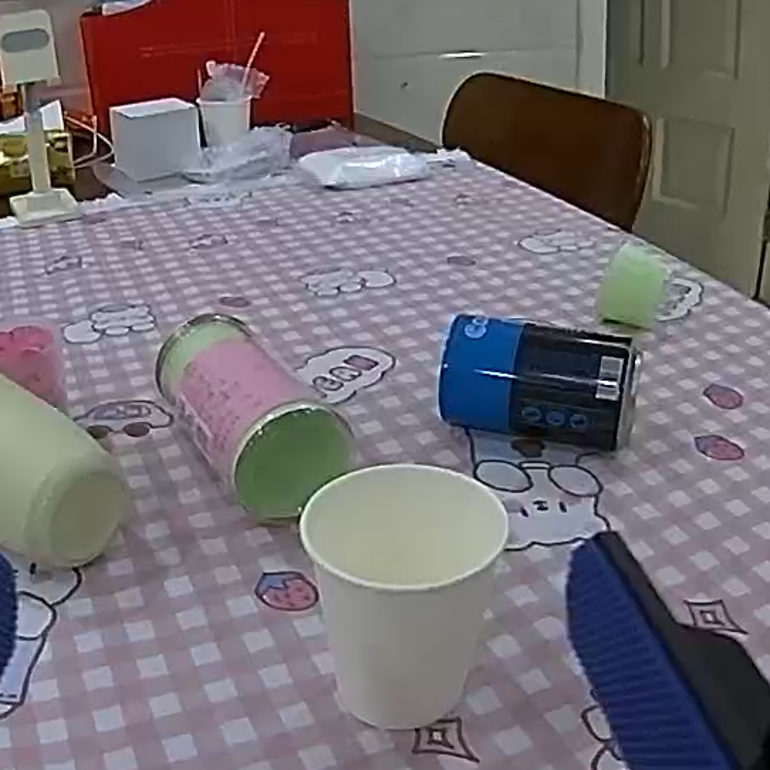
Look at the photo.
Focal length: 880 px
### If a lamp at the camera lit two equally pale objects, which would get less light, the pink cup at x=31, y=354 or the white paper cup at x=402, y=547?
The pink cup

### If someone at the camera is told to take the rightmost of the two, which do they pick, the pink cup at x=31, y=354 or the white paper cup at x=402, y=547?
The white paper cup

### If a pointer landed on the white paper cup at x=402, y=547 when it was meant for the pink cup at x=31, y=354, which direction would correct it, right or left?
Left

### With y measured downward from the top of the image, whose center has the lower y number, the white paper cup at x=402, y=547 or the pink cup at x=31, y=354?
The pink cup

